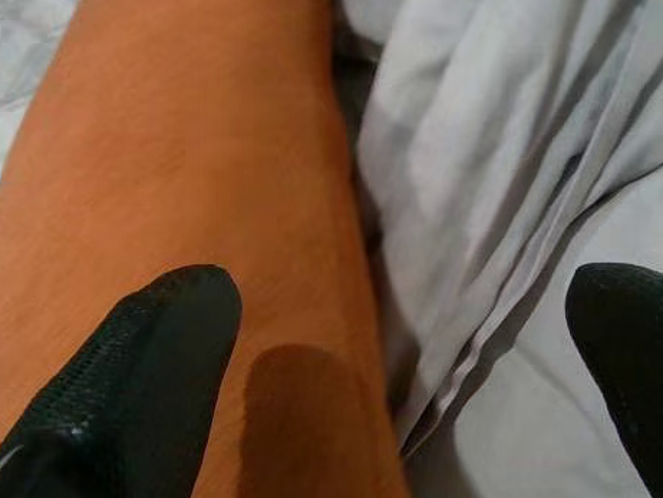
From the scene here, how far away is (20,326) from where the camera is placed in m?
0.151

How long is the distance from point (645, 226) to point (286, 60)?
139 mm

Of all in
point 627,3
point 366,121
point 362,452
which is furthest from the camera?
point 366,121

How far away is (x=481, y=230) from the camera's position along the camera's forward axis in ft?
0.541

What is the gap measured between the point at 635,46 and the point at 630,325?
119mm

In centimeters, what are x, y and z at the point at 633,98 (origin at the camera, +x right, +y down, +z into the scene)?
(9.1, -4.5, 16.8)

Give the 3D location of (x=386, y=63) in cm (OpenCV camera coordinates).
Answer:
(1.9, -6.2, 19.4)

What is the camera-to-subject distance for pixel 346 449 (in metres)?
0.127

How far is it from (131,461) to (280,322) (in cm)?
7.7

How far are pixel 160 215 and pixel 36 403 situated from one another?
9.6 cm

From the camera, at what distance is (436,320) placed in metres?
0.167

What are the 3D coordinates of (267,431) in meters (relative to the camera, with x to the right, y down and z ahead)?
(-0.012, 0.036, 0.115)

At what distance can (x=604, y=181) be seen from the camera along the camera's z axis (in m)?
0.169

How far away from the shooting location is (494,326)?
0.165 metres

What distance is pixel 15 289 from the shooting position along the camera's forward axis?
0.162 m

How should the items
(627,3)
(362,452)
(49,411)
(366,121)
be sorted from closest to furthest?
1. (49,411)
2. (362,452)
3. (627,3)
4. (366,121)

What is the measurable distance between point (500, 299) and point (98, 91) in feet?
0.500

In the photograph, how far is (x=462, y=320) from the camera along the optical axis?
16.5cm

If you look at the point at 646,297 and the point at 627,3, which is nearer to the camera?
the point at 646,297

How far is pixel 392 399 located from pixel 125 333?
11.1 cm

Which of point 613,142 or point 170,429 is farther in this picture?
point 613,142

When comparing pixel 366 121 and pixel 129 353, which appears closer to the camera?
pixel 129 353

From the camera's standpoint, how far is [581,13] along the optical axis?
162 mm
